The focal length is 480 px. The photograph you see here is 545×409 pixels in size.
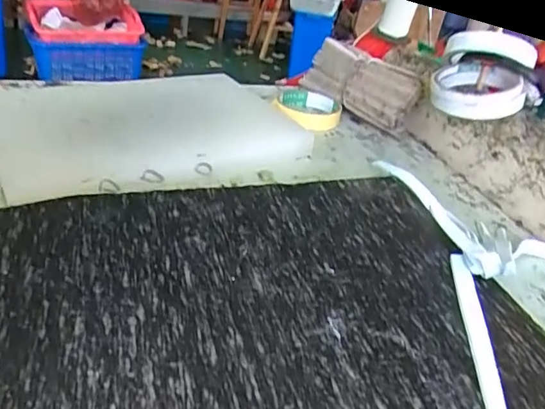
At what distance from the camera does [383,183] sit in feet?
1.44

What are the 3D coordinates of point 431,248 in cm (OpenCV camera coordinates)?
(12.1, 3.3, 36.7)

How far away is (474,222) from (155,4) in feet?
8.00

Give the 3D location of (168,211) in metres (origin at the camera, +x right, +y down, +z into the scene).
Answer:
(-0.081, 0.005, 0.375)

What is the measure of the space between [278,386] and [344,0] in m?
2.17

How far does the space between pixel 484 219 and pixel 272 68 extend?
2.23m

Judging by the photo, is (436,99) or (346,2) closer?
(436,99)

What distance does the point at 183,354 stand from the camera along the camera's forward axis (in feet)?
0.87

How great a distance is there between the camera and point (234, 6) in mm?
2065

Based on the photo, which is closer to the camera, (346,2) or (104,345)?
(104,345)

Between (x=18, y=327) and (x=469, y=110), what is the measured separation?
16.24 inches

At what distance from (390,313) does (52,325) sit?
0.664 feet

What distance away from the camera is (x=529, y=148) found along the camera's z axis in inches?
17.85

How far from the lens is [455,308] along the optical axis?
0.32m

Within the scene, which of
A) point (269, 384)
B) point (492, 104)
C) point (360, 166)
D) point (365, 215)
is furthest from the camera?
point (360, 166)

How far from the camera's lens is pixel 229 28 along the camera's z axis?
2.34 meters

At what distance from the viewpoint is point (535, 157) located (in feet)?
1.47

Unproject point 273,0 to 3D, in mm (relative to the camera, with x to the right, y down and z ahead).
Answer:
(4, -856, 2023)

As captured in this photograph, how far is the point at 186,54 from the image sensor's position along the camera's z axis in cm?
249.3

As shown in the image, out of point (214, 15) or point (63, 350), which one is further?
point (214, 15)

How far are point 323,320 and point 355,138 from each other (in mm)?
311

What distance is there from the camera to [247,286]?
0.31 meters

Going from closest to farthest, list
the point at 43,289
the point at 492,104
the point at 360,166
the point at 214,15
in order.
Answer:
the point at 43,289
the point at 492,104
the point at 360,166
the point at 214,15
